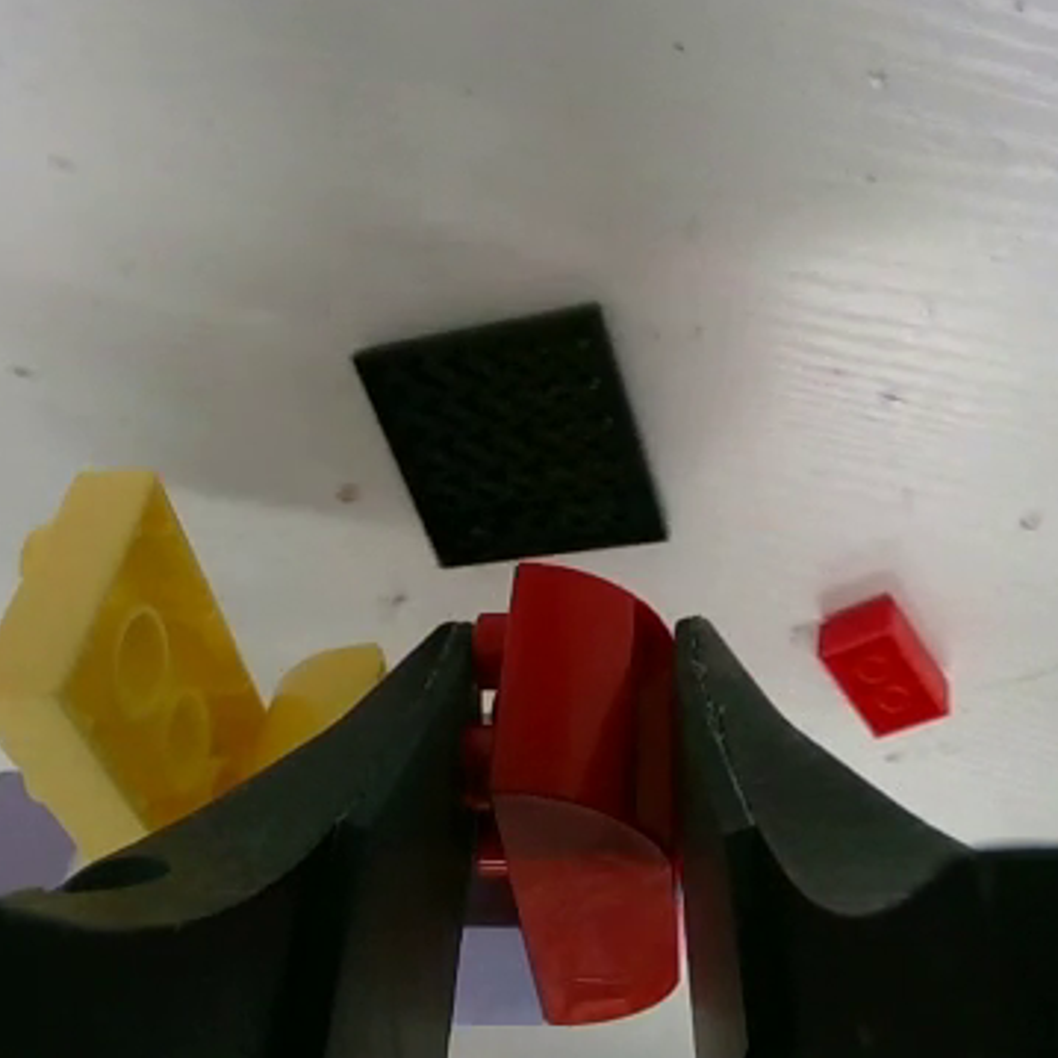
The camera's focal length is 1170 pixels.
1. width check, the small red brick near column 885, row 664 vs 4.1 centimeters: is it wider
No.
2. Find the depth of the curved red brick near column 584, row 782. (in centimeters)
12.5 centimeters.
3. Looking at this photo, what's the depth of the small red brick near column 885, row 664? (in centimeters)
22.0 centimeters.
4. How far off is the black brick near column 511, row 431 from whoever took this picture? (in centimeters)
21.3 centimeters.
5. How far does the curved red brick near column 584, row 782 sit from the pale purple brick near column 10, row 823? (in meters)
0.101 meters.
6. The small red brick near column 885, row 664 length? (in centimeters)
2.9 centimeters.
